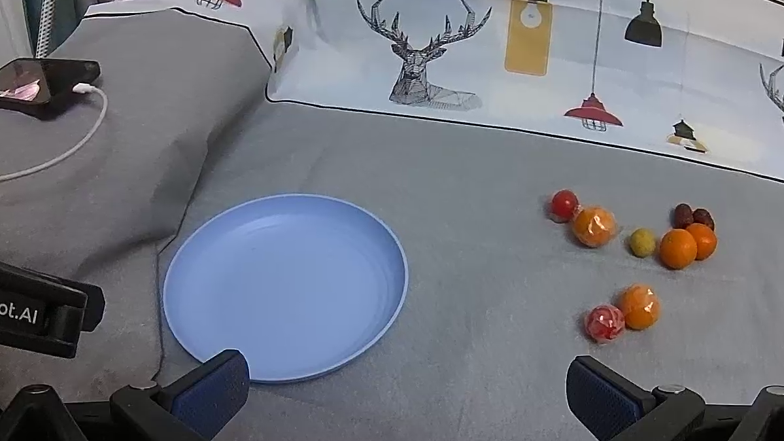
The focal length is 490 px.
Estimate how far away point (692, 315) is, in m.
0.381
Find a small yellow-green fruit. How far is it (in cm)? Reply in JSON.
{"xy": [643, 243], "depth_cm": 43.0}
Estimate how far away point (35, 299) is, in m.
0.119
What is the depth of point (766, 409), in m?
0.071
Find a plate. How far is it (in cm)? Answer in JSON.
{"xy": [286, 286], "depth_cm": 39.8}
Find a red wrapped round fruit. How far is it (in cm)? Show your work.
Location: (604, 324)
Endpoints: (589, 338), (619, 308)
Apparent size = sqrt((619 - 589)^2 + (338 - 308)^2) = 42 px
Real size: about 3.3 cm
Distance = focal length * real size / apparent size = 490 * 3.3 / 42 = 38.5 cm
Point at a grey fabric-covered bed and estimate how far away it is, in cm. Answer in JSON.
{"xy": [478, 393], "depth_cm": 33.5}
